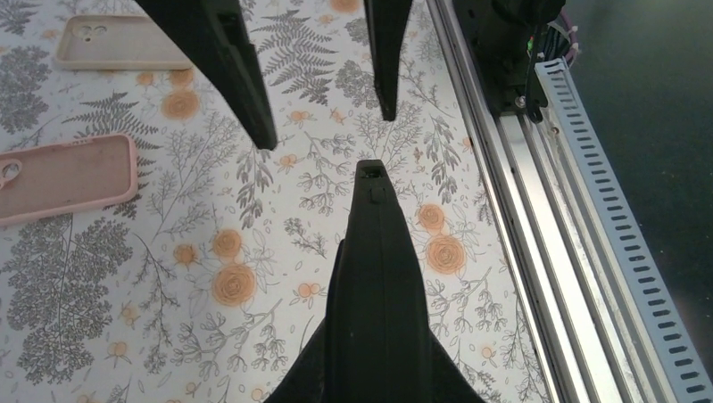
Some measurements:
Query: Where along the depth axis is the point at (511,393), counting from the camera? Give it in mm.
Result: 335 millimeters
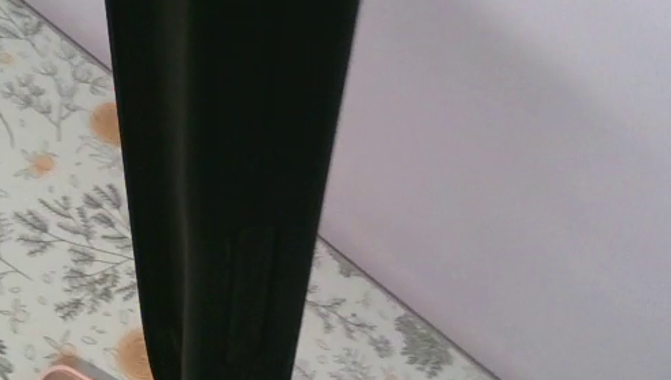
Query: Where along the depth axis is the point at (387,196), counting from the camera? Give it in mm.
Result: 425 millimeters
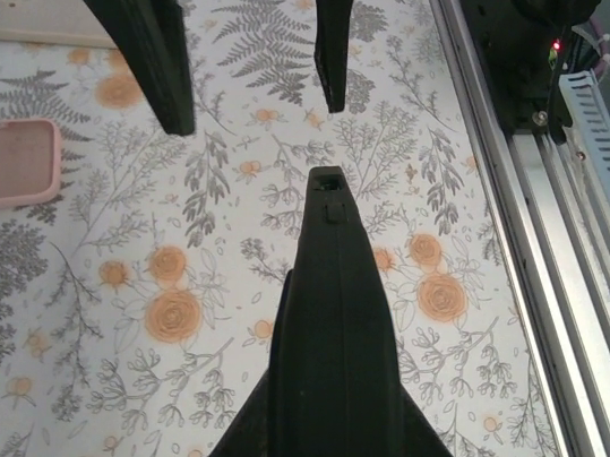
Query: Where along the depth axis is the point at (9,213), counting from the camera? Give it in mm.
Result: 380 millimeters
